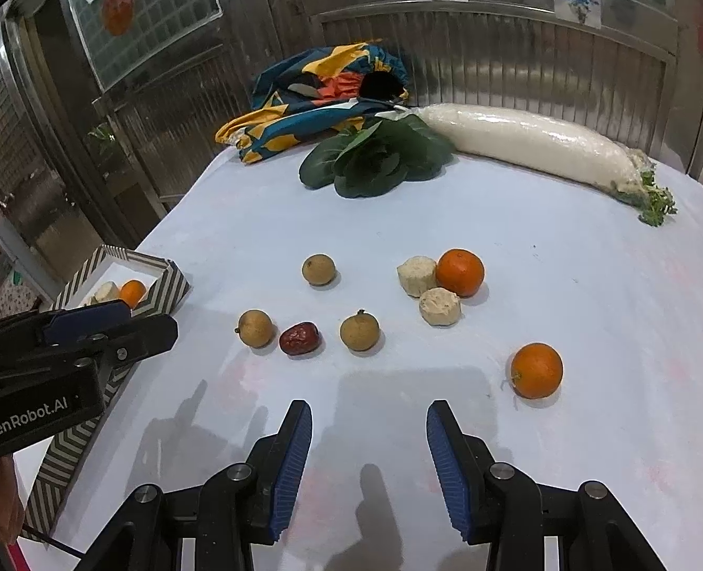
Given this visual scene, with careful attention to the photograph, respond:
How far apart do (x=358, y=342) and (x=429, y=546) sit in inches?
5.09

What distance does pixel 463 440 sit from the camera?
8.4 centimetres

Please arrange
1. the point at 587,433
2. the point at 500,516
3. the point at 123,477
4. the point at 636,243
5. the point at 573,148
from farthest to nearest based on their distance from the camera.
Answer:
the point at 573,148, the point at 636,243, the point at 123,477, the point at 587,433, the point at 500,516

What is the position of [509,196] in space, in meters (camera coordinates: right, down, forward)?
(0.160, -0.096, 0.297)

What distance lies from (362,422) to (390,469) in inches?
1.32

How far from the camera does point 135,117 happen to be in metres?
0.787

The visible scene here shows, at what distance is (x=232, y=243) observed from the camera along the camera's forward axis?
0.331 metres

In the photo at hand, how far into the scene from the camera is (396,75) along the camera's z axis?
443 millimetres

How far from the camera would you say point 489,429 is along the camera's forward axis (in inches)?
6.25

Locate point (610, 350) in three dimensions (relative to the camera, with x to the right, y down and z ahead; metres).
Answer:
(0.180, 0.039, 0.169)

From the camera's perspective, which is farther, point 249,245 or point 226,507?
point 249,245

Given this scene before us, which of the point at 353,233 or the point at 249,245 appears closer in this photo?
the point at 353,233

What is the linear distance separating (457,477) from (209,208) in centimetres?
43.3

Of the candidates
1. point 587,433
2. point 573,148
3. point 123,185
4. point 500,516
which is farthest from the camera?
point 123,185

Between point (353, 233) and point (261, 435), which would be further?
point (353, 233)

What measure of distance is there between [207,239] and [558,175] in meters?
0.416

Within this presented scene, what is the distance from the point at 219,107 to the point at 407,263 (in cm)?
73.7

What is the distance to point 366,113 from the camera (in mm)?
428

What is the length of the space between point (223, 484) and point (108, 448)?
23.0 cm

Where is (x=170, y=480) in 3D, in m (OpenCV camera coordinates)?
(-0.128, 0.129, 0.168)

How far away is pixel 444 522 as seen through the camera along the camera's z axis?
0.129 metres

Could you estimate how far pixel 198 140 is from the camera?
0.798 meters

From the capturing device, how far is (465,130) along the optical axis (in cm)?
33.4
